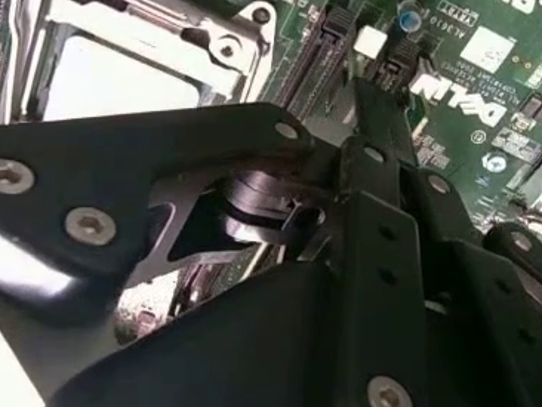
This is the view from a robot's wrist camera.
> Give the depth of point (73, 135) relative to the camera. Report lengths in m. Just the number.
0.090
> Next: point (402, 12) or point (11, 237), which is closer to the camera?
point (11, 237)
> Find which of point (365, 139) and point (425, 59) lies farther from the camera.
point (425, 59)
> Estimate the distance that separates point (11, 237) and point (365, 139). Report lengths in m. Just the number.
0.079
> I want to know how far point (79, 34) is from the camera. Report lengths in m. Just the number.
0.178
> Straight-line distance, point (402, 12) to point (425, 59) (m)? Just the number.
0.015
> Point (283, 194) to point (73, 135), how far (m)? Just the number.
0.042
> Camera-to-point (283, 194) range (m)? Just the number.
0.116
